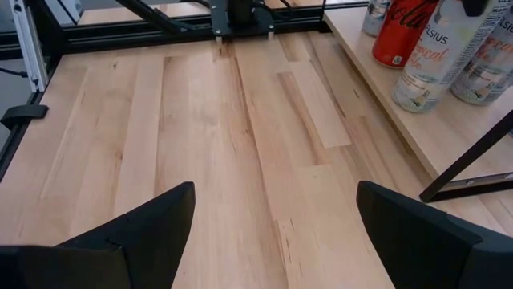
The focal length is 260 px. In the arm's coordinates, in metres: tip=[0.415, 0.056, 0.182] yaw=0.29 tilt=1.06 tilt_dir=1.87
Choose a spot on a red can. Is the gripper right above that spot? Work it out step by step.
Red can: at (409, 14)
Going straight down, the gripper lands: below the image
Offset right in the image ≈ 0.191 m
Offset up in the image ≈ 0.293 m
Image right, in the arm's axes = (cos(yaw), sin(yaw)) = (cos(0.29), sin(0.29)) = (0.958, 0.286)
Image up, in the arm's axes = (-sin(yaw), cos(yaw)) = (-0.286, 0.958)
Move = offset right × image right + offset up × image up = 0.191 × (0.958, 0.286) + 0.293 × (-0.286, 0.958) = (0.099, 0.335) m
Goal = tip + move = (0.415, 0.056) + (0.099, 0.335) = (0.514, 0.391) m
Length of the move = √(0.099² + 0.335²) = 0.349 m
Lined up (within 0.02 m)? 0.349 ≥ 0.02, so no
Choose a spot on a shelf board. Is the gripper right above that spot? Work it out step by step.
Shelf board: at (442, 132)
Going straight down, the gripper lands: below the image
Offset right in the image ≈ 0.224 m
Offset up in the image ≈ 0.166 m
Image right, in the arm's axes = (cos(yaw), sin(yaw)) = (cos(0.29), sin(0.29)) = (0.958, 0.286)
Image up, in the arm's axes = (-sin(yaw), cos(yaw)) = (-0.286, 0.958)
Move = offset right × image right + offset up × image up = 0.224 × (0.958, 0.286) + 0.166 × (-0.286, 0.958) = (0.167, 0.223) m
Goal = tip + move = (0.415, 0.056) + (0.167, 0.223) = (0.582, 0.279) m
Length of the move = √(0.167² + 0.223²) = 0.279 m
Lined up (within 0.02 m)? 0.279 ≥ 0.02, so no
